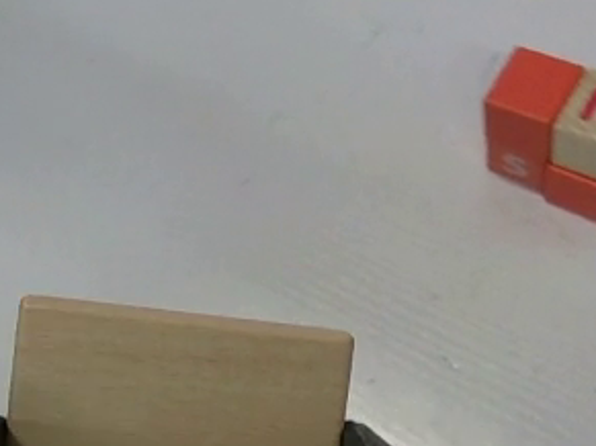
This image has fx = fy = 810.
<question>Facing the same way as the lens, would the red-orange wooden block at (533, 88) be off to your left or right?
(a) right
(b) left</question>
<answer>(a) right</answer>
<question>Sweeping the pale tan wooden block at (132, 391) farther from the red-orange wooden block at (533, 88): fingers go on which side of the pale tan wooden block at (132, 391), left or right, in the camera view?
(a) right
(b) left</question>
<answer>(a) right</answer>
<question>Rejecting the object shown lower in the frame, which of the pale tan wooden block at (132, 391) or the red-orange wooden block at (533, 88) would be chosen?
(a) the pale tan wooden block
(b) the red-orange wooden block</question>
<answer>(b) the red-orange wooden block</answer>
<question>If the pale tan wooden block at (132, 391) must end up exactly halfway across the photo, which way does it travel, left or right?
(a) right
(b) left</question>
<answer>(a) right</answer>
